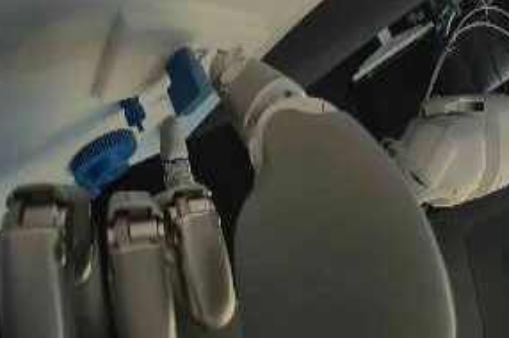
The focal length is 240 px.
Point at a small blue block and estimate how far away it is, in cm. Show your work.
Position in the image: (191, 88)
Edge pixels: (173, 58), (197, 106)
Apparent size = √((197 - 173)² + (106 - 58)²) = 54 px
True size ≈ 2.8 cm
Distance from the camera = focal length × true size / apparent size = 240 × 2.8 / 54 = 12.4 cm
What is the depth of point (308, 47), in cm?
30.0
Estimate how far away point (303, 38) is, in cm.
25.5
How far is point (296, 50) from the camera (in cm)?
28.4
